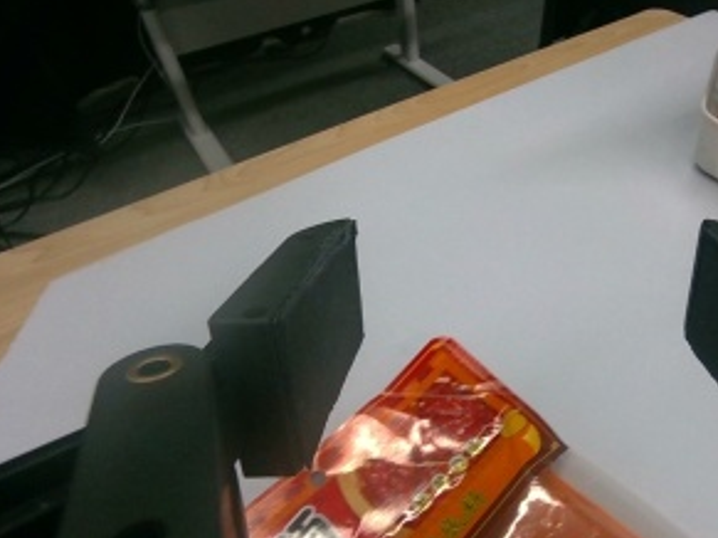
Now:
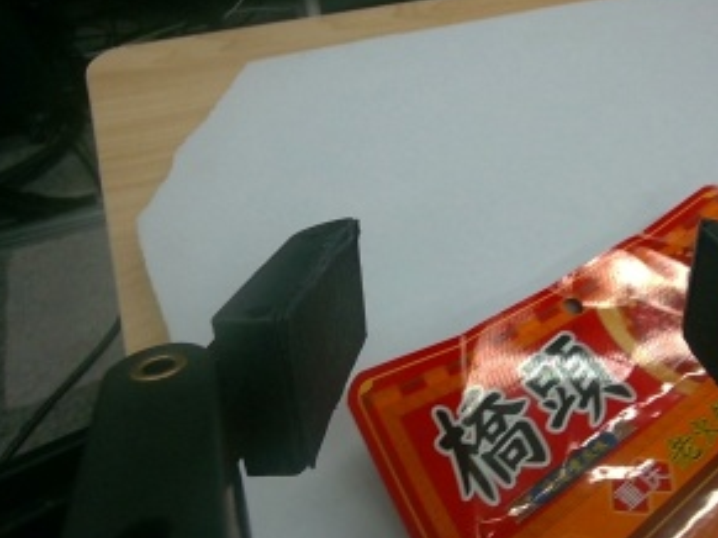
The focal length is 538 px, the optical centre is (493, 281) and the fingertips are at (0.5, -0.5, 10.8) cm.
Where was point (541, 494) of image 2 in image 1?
out of view
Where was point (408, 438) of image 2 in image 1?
out of view
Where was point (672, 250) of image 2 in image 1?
[406, 404]
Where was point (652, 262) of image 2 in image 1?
[388, 420]
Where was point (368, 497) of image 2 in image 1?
out of view
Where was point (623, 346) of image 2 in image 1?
[354, 509]
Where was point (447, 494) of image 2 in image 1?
out of view
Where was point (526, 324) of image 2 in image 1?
[274, 507]
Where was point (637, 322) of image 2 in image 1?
[370, 481]
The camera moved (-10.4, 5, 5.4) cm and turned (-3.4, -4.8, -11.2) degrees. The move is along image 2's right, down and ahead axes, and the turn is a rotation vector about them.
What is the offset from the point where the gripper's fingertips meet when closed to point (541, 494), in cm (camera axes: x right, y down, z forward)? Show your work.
Match in image 1: out of view, so can't triangulate
Depth by eye ≈ 15.3 cm
Right of the camera = (x - centre x) * depth / focal length = (541 - 493) * 15.3 / 538 = 1.4 cm
Down from the camera = (y - centre y) * depth / focal length = (494 - 281) * 15.3 / 538 = 6.1 cm
From the fingertips = (right, down, depth) - fingertips = (1.4, 6.1, 15.3) - (0.5, -0.5, 10.8) = (0.9, 6.6, 4.5) cm
Between the fingers? no
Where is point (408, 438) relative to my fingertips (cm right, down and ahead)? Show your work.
Match in image 1: out of view, so can't triangulate
Depth by eye ≈ 15.3 cm
Right of the camera = (x - centre x) * depth / focal length = (408 - 493) * 15.3 / 538 = -2.4 cm
Down from the camera = (y - centre y) * depth / focal length = (438 - 281) * 15.3 / 538 = 4.5 cm
From the fingertips = (right, down, depth) - fingertips = (-2.4, 4.5, 15.3) - (0.5, -0.5, 10.8) = (-2.9, 5.0, 4.5) cm
Between the fingers? no
